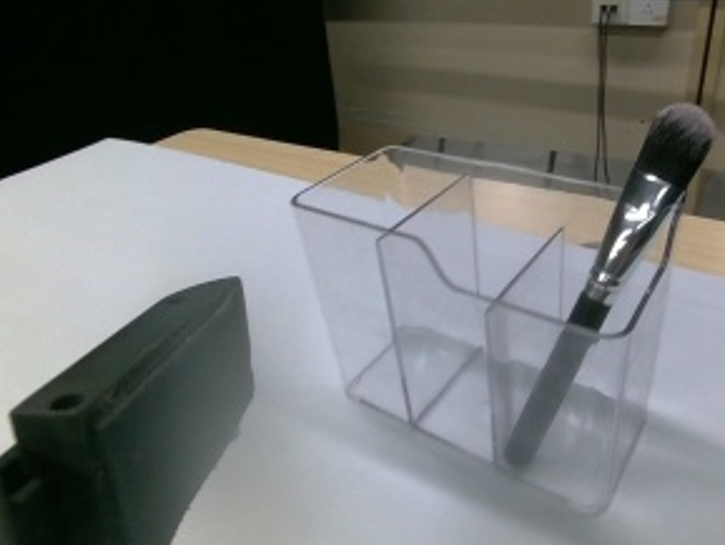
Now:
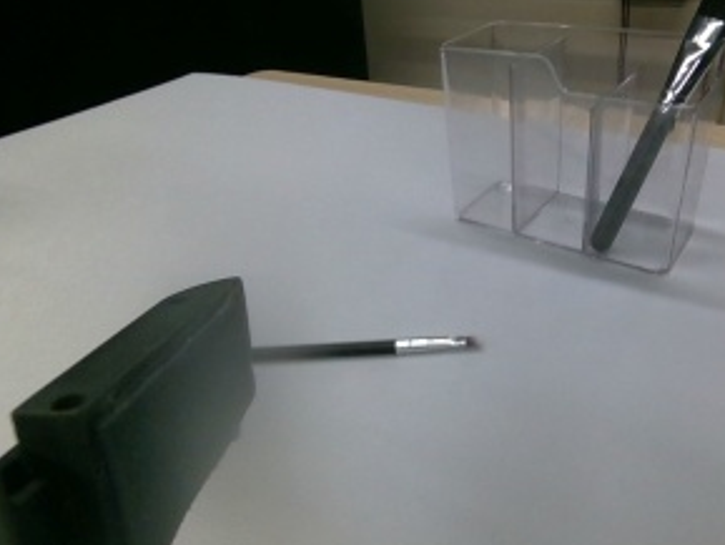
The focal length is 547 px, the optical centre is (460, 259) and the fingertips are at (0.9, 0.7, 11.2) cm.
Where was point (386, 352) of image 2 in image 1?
out of view
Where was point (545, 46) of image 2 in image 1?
[441, 195]
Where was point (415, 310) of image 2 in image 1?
out of view
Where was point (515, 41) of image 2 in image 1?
[406, 184]
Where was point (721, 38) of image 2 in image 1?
[667, 206]
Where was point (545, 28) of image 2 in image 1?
[449, 163]
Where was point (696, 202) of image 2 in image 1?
[648, 381]
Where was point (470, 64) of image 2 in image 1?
[329, 231]
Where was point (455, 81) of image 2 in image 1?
[314, 248]
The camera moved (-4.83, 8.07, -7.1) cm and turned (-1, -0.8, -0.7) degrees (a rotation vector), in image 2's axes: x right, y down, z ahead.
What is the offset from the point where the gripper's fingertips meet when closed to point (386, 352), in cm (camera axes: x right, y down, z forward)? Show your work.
Match in image 1: out of view, so can't triangulate
Depth by eye ≈ 23.7 cm
Right of the camera = (x − centre x) × depth / focal length = (386 − 460) × 23.7 / 547 = -3.2 cm
Down from the camera = (y − centre y) × depth / focal length = (352 − 259) × 23.7 / 547 = 4.0 cm
From the fingertips = (right, down, depth) − fingertips = (-3.2, 4.0, 23.7) − (0.9, 0.7, 11.2) = (-4.1, 3.3, 12.5) cm
Between the fingers? no
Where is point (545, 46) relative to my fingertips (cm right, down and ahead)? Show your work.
Match in image 1: (441, 195)
Lens distortion: small
With the camera's turn undone = (441, 195) rotated by (1, 0.8, 0.7) degrees = (449, 185)
Disparity in y = 185 − 46 = 139 px
Pixels from centre = 185 − 259 = -74 px
Depth = (focal length × move down − pixels from centre × move ahead) / disparity = (547 × 8.07 − (-74) × (-7.1)) / 139 = (4414.29 − 525.4) / 139 = 3888.89 / 139 = 28.0 cm
Right of the camera = (x − centre x) × depth / focal length = (545 − 460) × 28.0 / 547 = 4.4 cm
Down from the camera = (y − centre y) × depth / focal length = (46 − 259) × 28.0 / 547 = -10.9 cm
From the fingertips = (right, down, depth) − fingertips = (4.4, -10.9, 28.0) − (0.9, 0.7, 11.2) = (3.5, -11.6, 16.8) cm
Between the fingers? no
